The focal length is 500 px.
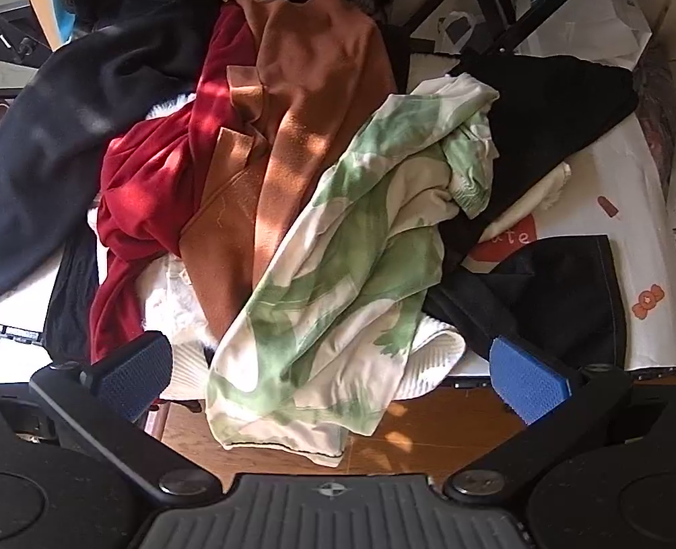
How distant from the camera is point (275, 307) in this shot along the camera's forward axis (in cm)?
47.1

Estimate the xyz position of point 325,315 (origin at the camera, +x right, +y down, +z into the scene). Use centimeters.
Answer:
(-1.2, 3.9, 48.0)

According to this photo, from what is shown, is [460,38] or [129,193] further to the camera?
[460,38]

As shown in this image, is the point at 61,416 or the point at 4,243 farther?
the point at 4,243

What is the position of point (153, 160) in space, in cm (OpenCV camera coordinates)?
(-18.6, -11.2, 47.1)

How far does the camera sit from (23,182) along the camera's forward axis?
531mm

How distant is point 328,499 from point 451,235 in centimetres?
50.5

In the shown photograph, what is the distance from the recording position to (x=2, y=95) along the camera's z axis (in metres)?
1.288

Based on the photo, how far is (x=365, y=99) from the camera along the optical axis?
21.95 inches

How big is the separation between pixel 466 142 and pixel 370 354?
0.259m

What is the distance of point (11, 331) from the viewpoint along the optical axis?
1.723ft

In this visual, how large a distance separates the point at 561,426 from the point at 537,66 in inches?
30.63

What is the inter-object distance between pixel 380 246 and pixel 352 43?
0.273m

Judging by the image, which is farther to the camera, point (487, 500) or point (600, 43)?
point (600, 43)

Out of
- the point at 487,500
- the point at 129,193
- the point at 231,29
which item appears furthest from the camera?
the point at 231,29

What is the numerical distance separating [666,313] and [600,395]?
0.588 meters

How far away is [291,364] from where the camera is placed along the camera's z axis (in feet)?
1.552

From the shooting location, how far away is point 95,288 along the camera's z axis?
544 mm

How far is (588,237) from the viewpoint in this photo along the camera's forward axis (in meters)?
0.578

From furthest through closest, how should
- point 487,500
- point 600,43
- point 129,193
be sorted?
1. point 600,43
2. point 129,193
3. point 487,500

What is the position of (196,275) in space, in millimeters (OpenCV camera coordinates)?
(-143, 2, 494)

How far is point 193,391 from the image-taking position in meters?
0.526

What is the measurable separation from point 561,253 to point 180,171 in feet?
1.451
